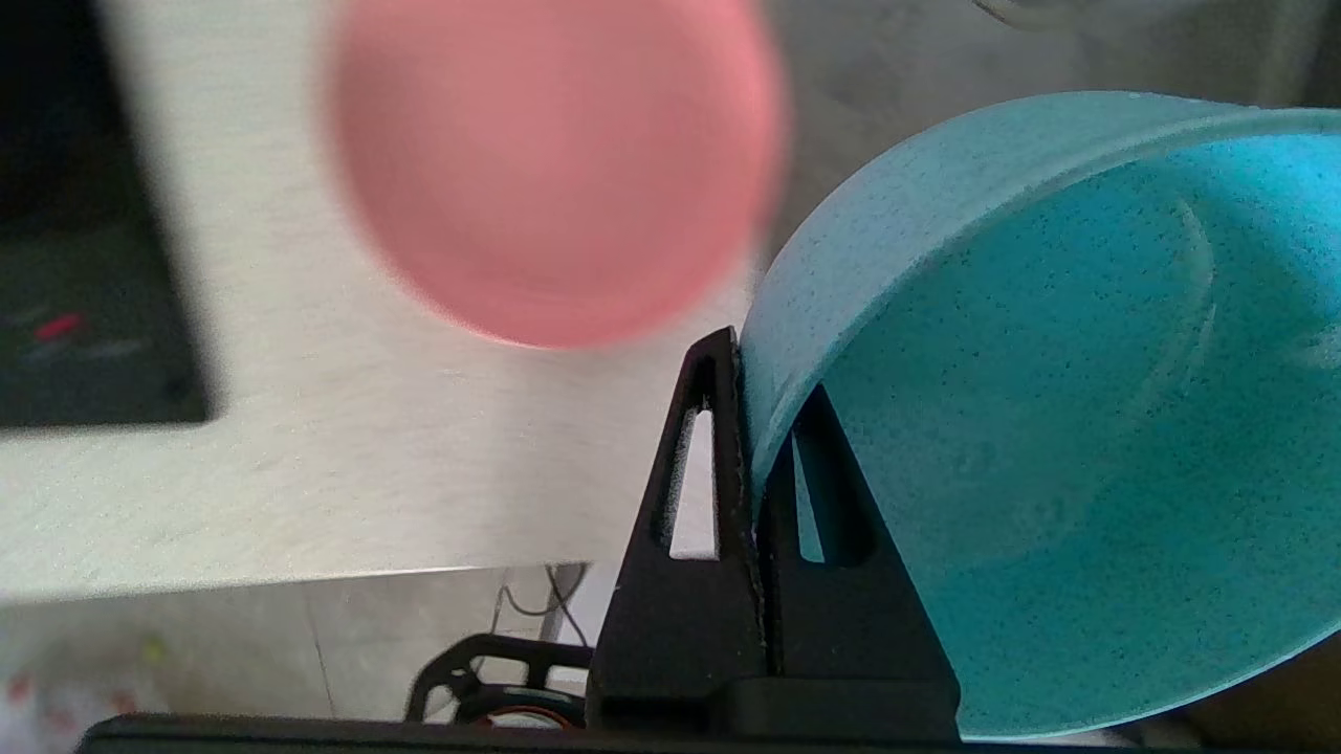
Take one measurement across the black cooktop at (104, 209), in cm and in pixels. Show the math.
Real size ≈ 17.7 cm
Opposite edges: (104, 47), (104, 423)
Apparent size = 423 - 47 = 376 px
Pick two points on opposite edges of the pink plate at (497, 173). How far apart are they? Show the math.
Real size ≈ 20.4 cm
Opposite edges: (345, 173), (778, 173)
Apparent size = 778 - 345 = 433 px
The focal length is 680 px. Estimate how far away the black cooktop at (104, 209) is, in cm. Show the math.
Distance from the camera = focal length × real size / apparent size = 680 × 17.7 / 376 = 32.0 cm
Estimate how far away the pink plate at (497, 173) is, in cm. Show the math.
Distance from the camera = focal length × real size / apparent size = 680 × 20.4 / 433 = 32.0 cm
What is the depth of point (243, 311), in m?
0.338
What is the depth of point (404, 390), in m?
0.362
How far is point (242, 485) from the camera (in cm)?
36.4
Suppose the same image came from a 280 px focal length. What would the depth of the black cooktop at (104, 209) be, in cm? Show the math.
Distance from the camera = focal length × real size / apparent size = 280 × 17.7 / 376 = 13.2 cm
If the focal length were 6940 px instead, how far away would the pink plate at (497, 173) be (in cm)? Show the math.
Distance from the camera = focal length × real size / apparent size = 6940 × 20.4 / 433 = 327.0 cm
